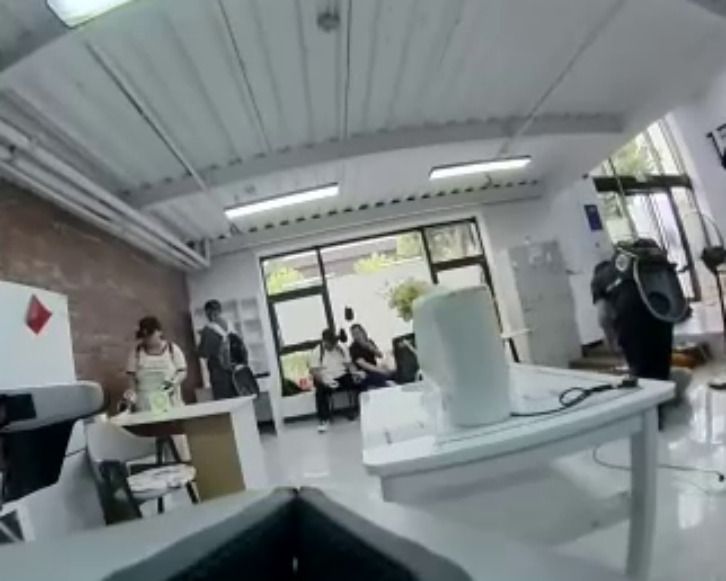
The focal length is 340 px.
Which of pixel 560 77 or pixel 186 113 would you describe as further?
pixel 560 77

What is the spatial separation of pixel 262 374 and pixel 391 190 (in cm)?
312.2

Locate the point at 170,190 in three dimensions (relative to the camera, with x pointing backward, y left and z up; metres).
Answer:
(-3.059, 1.915, 1.068)

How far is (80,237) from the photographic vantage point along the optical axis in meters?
2.418

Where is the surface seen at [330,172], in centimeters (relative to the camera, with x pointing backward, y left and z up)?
(-385.1, 34.8, 136.8)

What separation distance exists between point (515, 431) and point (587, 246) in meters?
5.487

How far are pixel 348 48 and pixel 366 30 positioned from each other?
186 millimetres

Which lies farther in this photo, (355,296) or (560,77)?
(355,296)

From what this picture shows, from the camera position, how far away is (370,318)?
4.750 metres

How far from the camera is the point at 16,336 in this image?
1041 mm

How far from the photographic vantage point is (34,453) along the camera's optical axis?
0.179m

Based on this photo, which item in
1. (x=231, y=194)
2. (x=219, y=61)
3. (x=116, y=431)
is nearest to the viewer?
(x=116, y=431)

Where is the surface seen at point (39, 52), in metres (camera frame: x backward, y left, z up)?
(-1.224, 1.769, 1.472)

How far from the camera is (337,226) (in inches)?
190.79

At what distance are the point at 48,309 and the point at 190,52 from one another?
1787mm

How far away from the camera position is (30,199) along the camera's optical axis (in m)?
1.850

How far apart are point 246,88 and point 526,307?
4.133 m

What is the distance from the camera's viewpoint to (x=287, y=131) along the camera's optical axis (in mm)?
2932

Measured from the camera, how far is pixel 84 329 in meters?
2.280

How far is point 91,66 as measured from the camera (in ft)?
4.983

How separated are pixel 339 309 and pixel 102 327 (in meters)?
2.999

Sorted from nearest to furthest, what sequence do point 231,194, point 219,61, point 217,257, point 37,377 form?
point 37,377 → point 219,61 → point 231,194 → point 217,257

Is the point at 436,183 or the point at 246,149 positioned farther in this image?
the point at 436,183
